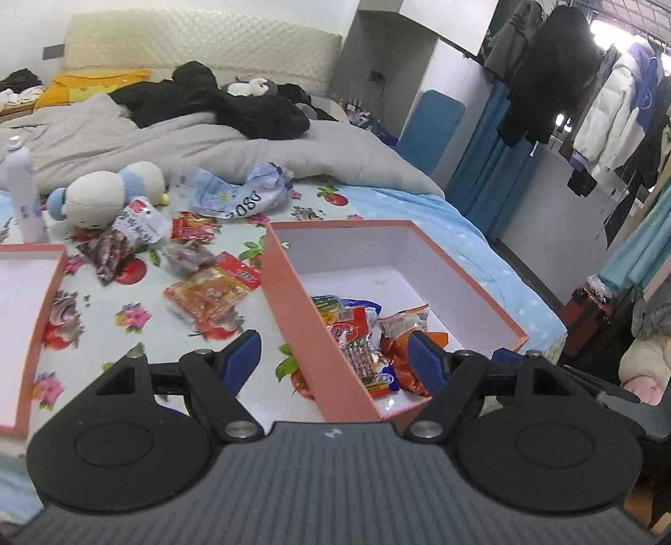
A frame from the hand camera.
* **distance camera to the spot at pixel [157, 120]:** 78 centimeters.
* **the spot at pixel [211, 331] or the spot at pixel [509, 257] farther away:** The spot at pixel [509, 257].
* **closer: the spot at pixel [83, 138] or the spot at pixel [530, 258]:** The spot at pixel [83, 138].
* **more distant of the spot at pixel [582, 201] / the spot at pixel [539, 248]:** The spot at pixel [539, 248].
